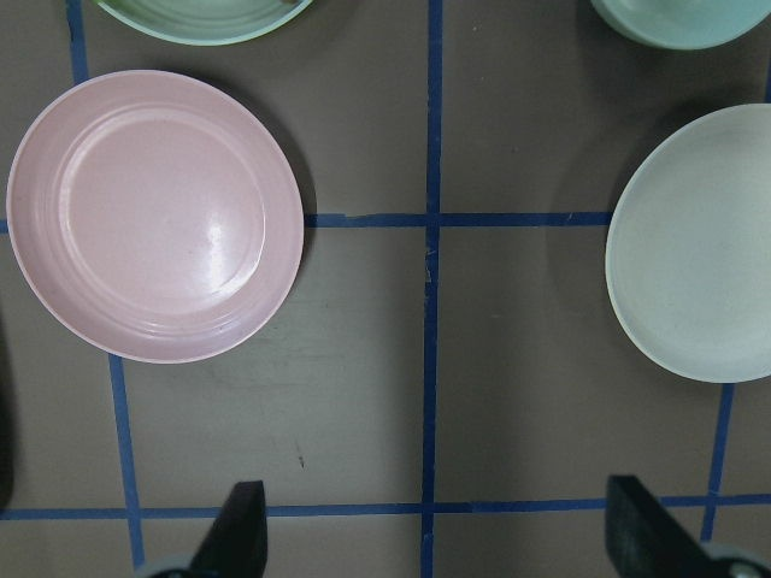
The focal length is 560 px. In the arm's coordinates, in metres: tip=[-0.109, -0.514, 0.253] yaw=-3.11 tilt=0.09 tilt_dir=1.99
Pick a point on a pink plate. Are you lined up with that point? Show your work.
Pink plate: pixel (157, 210)
Where the gripper would land: (394, 297)
Gap right in the image: about -0.170 m
Gap up in the image: about 0.069 m
Image right, in the arm's axes = (cos(yaw), sin(yaw)) = (cos(-3.11), sin(-3.11)) = (-1.000, -0.032)
Image up, in the arm's axes = (-sin(yaw), cos(yaw)) = (0.032, -1.000)
Move = gap right * image right + gap up * image up = -0.170 * (-1.000, -0.032) + 0.069 * (0.032, -1.000) = (0.172, -0.064) m
Target = tip + move = (-0.109, -0.514) + (0.172, -0.064) = (0.063, -0.578) m
Distance to move = sqrt(0.172^2 + (-0.064)^2) = 0.184 m
Lined up (within 0.02 m)? 0.184 >= 0.02, so no
